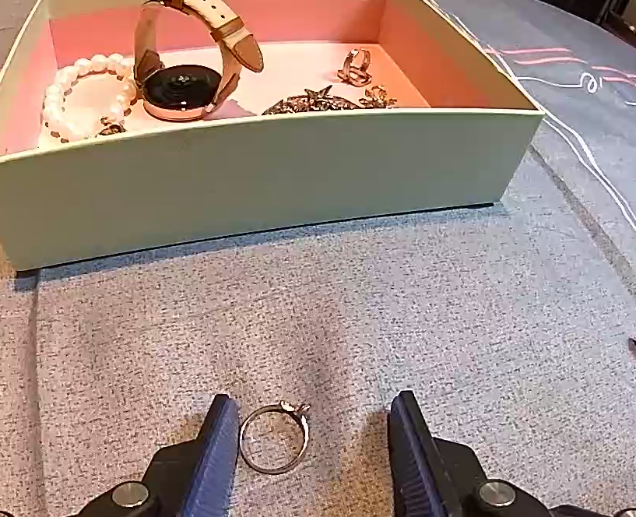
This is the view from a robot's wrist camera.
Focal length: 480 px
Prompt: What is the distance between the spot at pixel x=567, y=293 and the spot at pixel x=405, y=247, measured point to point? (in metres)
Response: 0.071 meters

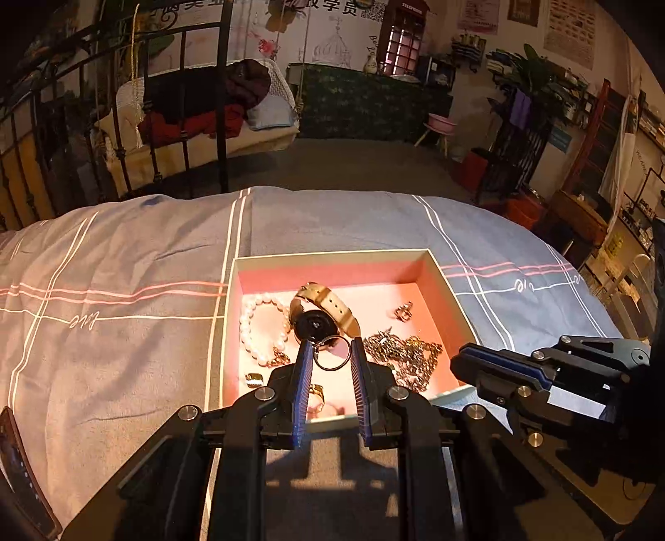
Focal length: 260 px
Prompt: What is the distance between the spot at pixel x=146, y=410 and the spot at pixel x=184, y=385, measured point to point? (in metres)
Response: 0.045 meters

